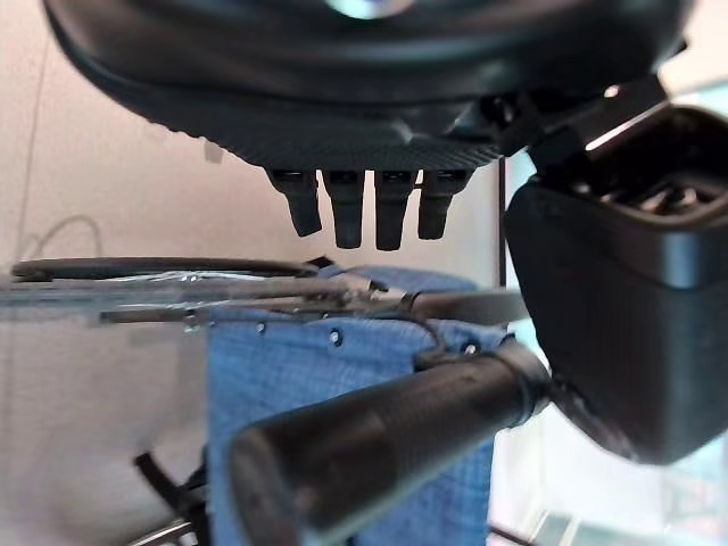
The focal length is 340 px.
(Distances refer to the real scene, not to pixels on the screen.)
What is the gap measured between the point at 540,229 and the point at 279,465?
81 mm

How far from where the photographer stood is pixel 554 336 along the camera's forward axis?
0.089 meters

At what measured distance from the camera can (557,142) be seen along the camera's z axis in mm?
61

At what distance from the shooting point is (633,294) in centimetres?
6.3

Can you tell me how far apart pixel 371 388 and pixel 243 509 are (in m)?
0.043

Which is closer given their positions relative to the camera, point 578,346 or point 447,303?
point 578,346

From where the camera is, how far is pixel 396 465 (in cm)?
7.0

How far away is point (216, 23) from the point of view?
44 mm

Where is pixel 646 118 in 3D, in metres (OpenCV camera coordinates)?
(0.044, -0.028, 0.056)

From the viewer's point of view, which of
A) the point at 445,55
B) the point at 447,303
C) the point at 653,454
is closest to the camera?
the point at 445,55

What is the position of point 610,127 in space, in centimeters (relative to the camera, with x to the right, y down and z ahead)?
(4.0, -2.7, 5.9)

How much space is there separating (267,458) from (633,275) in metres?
0.085

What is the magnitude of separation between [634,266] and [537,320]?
36mm

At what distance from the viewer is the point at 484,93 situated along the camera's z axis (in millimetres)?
53

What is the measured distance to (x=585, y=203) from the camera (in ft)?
0.210

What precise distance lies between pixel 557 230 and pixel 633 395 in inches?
1.56

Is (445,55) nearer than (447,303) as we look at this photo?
Yes

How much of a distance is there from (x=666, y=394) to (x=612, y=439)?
0.030 metres

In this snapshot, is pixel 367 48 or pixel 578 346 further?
pixel 578 346

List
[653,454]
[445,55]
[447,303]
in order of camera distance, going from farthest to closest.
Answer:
[447,303], [653,454], [445,55]

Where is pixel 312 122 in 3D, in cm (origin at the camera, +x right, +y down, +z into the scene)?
(-1.2, -2.9, 6.1)

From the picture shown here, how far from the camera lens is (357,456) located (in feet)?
0.219

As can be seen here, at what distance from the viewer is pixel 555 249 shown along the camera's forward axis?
0.251 feet
